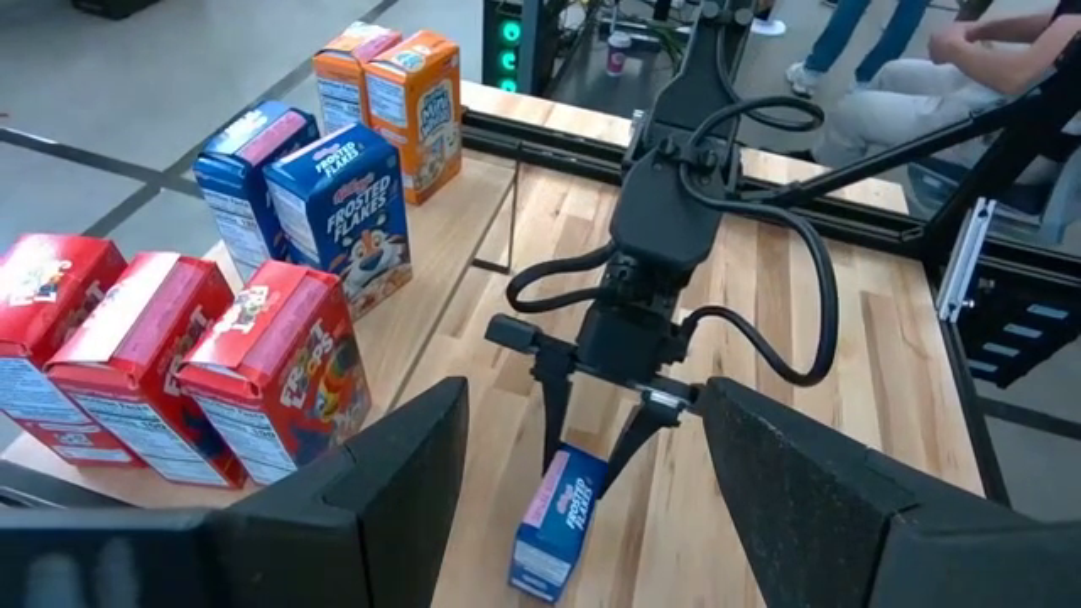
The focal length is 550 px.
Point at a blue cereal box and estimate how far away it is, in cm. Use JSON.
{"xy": [276, 127], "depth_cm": 34.4}
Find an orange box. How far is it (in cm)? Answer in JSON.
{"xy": [414, 75], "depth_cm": 41.4}
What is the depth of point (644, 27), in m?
2.482
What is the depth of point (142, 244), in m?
1.777
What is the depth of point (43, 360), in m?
0.241
